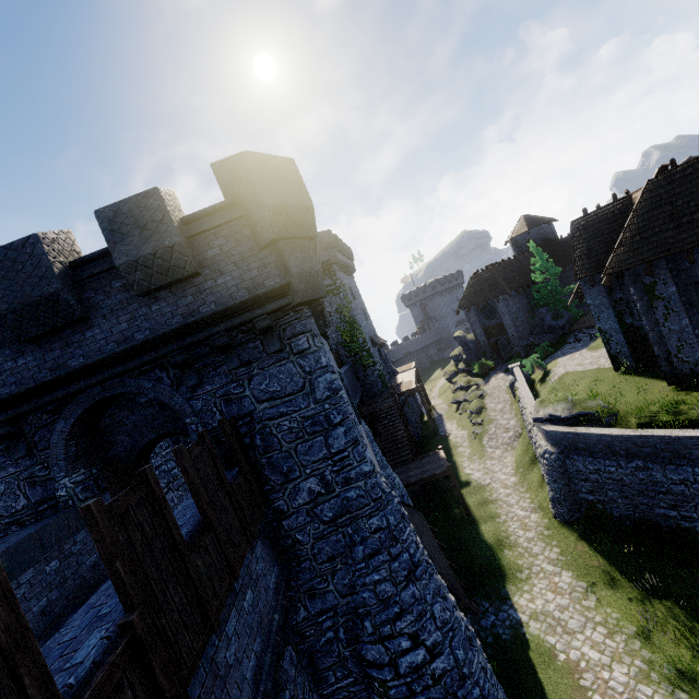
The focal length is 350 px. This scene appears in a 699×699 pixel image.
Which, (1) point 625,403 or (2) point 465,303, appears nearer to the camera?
(1) point 625,403

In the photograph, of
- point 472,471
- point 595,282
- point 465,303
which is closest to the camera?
point 595,282

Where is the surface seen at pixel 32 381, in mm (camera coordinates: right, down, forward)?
(-6688, 679, 7367)

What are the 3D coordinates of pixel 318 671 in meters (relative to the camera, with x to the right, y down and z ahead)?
(-0.73, 7.53, 8.18)

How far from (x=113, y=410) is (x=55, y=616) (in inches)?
167

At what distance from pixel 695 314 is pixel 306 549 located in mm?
17876

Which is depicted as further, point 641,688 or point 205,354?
point 641,688

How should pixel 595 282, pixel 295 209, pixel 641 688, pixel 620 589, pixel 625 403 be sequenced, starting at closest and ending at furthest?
1. pixel 295 209
2. pixel 641 688
3. pixel 620 589
4. pixel 625 403
5. pixel 595 282

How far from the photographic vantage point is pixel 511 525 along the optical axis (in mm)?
18672

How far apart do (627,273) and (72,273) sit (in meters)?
20.5

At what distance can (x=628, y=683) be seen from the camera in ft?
34.3

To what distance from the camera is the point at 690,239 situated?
1373cm

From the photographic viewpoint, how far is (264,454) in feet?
26.5

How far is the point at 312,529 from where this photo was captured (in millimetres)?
8148

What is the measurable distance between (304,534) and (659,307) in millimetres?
17419

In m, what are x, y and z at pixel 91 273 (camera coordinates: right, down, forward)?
(-5.41, -1.59, 7.32)

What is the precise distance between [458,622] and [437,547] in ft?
16.7

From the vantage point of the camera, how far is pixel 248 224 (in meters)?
7.55

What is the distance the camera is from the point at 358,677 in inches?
324

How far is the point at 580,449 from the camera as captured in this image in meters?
15.9

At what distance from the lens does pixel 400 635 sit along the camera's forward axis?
7887mm

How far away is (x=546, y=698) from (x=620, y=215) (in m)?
21.2

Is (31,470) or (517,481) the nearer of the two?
(31,470)
